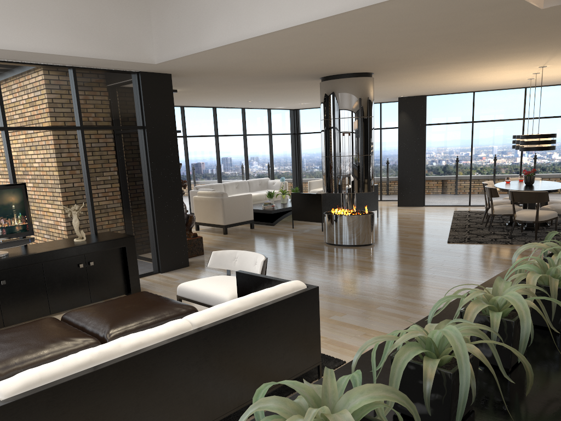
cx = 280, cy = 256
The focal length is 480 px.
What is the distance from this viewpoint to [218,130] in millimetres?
12452

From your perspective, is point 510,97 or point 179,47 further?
point 510,97

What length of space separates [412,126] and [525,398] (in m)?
11.8

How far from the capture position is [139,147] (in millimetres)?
6558

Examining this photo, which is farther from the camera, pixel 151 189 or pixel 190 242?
pixel 190 242

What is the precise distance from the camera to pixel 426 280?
5.95 meters

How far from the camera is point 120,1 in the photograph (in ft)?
17.9

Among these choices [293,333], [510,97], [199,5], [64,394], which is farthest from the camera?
[510,97]

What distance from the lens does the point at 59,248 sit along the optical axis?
5.19 m

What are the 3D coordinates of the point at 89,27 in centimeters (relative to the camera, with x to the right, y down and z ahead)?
(-207, -249, 524)

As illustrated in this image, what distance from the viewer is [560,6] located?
4126mm

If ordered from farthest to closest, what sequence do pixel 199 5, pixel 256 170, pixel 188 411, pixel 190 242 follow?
1. pixel 256 170
2. pixel 190 242
3. pixel 199 5
4. pixel 188 411

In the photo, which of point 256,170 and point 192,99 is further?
point 256,170

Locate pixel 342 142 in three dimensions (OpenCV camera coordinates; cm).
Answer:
(99, -182, 773)

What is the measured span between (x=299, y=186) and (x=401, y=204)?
3461 millimetres

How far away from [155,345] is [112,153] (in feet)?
14.8

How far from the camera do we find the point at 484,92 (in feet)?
37.5

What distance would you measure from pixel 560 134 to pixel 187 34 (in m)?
9.34

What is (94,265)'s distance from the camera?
5555mm

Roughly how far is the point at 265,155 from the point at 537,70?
7301 millimetres

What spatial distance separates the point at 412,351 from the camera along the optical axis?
1.07m

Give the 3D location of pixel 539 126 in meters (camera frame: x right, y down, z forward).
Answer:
(5.98, -2.99, 11.15)

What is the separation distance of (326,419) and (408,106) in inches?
483
